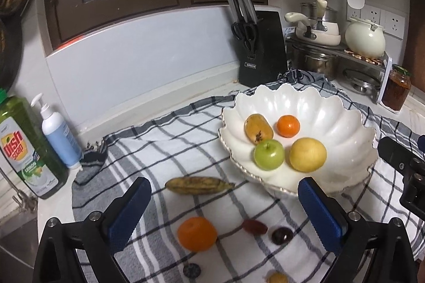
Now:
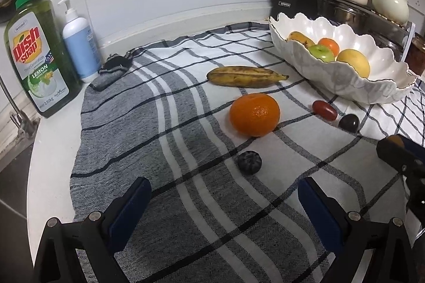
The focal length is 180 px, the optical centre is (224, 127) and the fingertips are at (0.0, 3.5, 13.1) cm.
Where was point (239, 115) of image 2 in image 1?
[184, 239]
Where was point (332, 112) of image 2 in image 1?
[262, 228]
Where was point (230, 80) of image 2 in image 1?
[183, 192]
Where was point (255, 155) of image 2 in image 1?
[194, 268]
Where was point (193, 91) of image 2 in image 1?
[155, 198]
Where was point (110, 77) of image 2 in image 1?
[90, 173]
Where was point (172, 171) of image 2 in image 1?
[144, 270]
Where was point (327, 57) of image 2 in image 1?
[275, 158]
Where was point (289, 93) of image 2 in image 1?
[235, 196]
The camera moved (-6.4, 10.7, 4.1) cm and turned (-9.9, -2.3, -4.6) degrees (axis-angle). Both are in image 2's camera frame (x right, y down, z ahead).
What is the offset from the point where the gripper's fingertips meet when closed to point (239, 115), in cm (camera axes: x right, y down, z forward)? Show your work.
In image 1: (184, 239)
Lens distortion: too large to triangulate
Estimated depth ≈ 15.8 cm
Right of the camera = (x − centre x) × depth ÷ focal length = (239 − 224) × 15.8 ÷ 180 = 1.3 cm
Down from the camera = (y − centre y) × depth ÷ focal length = (115 − 127) × 15.8 ÷ 180 = -1.1 cm
From the fingertips = (right, down, depth) − fingertips = (1.3, -1.1, 15.8) − (0.0, 3.5, 13.1) = (1.3, -4.6, 2.7) cm
Would closing now pinch that exact spot? no
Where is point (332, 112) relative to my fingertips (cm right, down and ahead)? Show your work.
In image 1: (262, 228)
Lens distortion: too large to triangulate
Estimated depth ≈ 18.5 cm
Right of the camera ≈ 12.9 cm
Down from the camera ≈ -1.8 cm
From the fingertips = (right, down, depth) − fingertips = (12.9, -1.8, 18.5) − (0.0, 3.5, 13.1) = (12.9, -5.3, 5.4) cm
Would closing now pinch that exact spot? no
